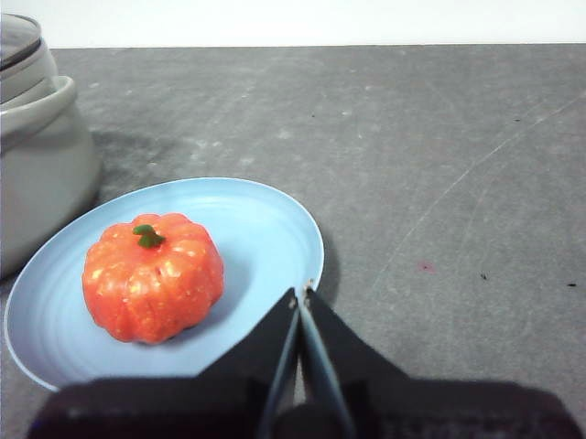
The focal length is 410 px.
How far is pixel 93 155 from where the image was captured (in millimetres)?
354

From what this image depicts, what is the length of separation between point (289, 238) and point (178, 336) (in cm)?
10.3

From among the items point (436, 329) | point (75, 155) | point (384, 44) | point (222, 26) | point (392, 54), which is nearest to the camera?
point (436, 329)

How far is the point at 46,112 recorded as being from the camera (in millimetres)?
253

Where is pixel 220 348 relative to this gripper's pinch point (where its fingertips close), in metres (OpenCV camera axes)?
(-0.047, 0.051, 0.108)

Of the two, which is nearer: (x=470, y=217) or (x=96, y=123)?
(x=470, y=217)

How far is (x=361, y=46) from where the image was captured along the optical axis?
2.261ft

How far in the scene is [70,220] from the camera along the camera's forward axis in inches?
12.57

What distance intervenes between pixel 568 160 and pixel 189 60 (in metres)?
0.577

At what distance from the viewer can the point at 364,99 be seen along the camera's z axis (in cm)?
51.6

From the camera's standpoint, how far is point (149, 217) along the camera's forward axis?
26.0 cm

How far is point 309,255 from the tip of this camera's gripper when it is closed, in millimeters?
150

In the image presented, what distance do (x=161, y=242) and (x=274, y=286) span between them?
0.080 metres

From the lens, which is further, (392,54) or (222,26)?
(222,26)

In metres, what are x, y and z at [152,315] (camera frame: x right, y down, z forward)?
(-0.079, 0.052, 0.220)

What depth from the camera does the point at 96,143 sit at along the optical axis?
0.475 metres

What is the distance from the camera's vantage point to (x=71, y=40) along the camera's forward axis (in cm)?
81.0

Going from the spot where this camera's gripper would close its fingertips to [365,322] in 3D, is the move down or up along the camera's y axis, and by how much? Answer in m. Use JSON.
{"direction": "down", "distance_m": 0.038}

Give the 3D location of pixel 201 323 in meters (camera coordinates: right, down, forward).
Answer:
(-0.061, 0.066, 0.258)

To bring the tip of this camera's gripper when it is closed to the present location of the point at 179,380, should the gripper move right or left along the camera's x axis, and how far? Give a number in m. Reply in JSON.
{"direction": "left", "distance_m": 0.016}

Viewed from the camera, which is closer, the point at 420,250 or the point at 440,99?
the point at 420,250

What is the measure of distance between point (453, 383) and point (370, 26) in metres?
0.721

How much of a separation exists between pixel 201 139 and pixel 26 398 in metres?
0.303

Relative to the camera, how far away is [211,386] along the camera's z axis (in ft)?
0.182

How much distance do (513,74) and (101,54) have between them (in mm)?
696

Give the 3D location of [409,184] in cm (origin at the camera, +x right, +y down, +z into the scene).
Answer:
(9.6, -3.0, 36.3)

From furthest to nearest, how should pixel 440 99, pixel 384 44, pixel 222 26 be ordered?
pixel 222 26
pixel 384 44
pixel 440 99
